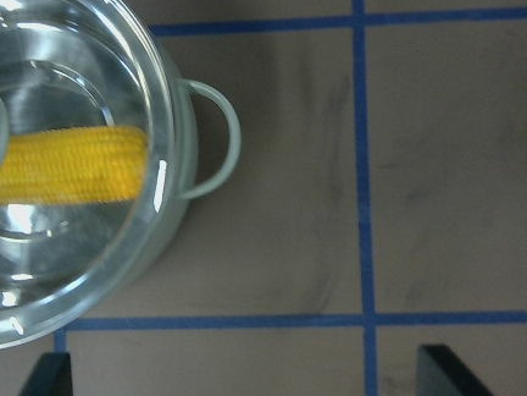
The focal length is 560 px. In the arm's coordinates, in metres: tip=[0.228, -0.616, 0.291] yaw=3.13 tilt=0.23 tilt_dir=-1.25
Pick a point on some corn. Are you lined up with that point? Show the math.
Corn: at (79, 164)
Where the gripper would land: (243, 270)
Offset right in the picture ≈ -0.103 m
Offset up in the picture ≈ 0.076 m
Picture right, in the arm's axes = (cos(yaw), sin(yaw)) = (cos(3.13), sin(3.13)) = (-1.000, 0.012)
Picture up, in the arm's axes = (-sin(yaw), cos(yaw)) = (-0.012, -1.000)
Move = offset right × picture right + offset up × picture up = -0.103 × (-1.000, 0.012) + 0.076 × (-0.012, -1.000) = (0.102, -0.077) m
New position = tip + move = (0.228, -0.616) + (0.102, -0.077) = (0.330, -0.693) m
Length of the move = √(0.102² + (-0.077)²) = 0.128 m
Lined up (within 0.02 m)? 0.128 ≥ 0.02, so no
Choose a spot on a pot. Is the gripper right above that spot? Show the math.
Pot: at (1, 139)
Where the gripper would land: (243, 270)
Offset right in the picture ≈ -0.120 m
Offset up in the picture ≈ 0.081 m
Picture right, in the arm's axes = (cos(yaw), sin(yaw)) = (cos(3.13), sin(3.13)) = (-1.000, 0.012)
Picture up, in the arm's axes = (-sin(yaw), cos(yaw)) = (-0.012, -1.000)
Move = offset right × picture right + offset up × picture up = -0.120 × (-1.000, 0.012) + 0.081 × (-0.012, -1.000) = (0.119, -0.082) m
New position = tip + move = (0.228, -0.616) + (0.119, -0.082) = (0.347, -0.698) m
Length of the move = √(0.119² + (-0.082)²) = 0.145 m
Lined up (within 0.02 m)? 0.145 ≥ 0.02, so no
